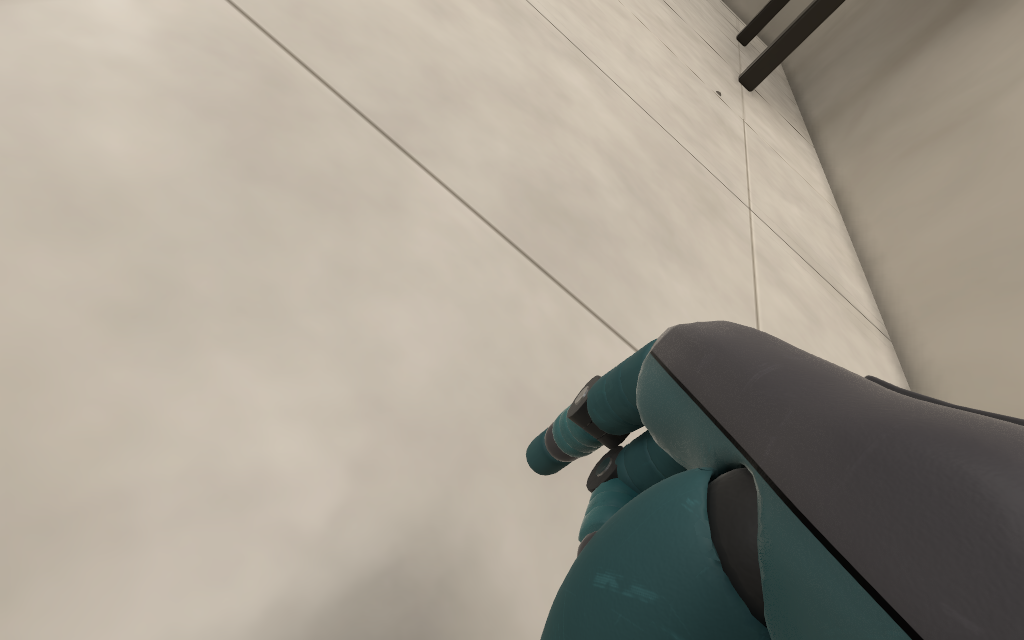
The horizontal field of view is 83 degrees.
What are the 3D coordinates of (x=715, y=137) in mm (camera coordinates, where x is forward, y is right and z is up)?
(959, 340, 305)

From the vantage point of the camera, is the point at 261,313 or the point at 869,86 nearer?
the point at 261,313

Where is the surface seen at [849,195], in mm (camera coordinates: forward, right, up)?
(1281, 752, 278)

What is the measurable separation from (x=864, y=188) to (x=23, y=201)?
1422mm

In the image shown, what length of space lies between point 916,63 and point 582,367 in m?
1.644

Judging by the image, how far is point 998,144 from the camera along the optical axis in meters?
0.971

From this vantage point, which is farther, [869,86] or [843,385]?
[869,86]

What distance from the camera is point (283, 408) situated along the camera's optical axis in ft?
0.731

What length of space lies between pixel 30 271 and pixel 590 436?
197mm

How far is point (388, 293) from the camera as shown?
0.962 ft

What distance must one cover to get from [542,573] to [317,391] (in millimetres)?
124

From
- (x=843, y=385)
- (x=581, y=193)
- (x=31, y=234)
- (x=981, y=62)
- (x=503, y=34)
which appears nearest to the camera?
(x=843, y=385)

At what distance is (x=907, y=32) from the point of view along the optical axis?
1.673 meters

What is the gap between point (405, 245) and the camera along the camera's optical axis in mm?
323

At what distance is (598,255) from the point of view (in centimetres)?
45.6

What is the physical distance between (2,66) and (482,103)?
32.6cm

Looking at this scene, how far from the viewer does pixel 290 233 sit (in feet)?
0.910

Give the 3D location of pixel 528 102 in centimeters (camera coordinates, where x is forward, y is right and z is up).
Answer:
(55.7, 1.6, 21.1)

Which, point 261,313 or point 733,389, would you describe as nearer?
point 733,389

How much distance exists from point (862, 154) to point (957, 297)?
0.696 m

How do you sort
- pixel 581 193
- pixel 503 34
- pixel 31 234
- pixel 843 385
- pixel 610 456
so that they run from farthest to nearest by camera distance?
pixel 503 34 > pixel 581 193 > pixel 31 234 > pixel 610 456 > pixel 843 385

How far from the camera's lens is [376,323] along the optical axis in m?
0.276

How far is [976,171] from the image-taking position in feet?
3.181
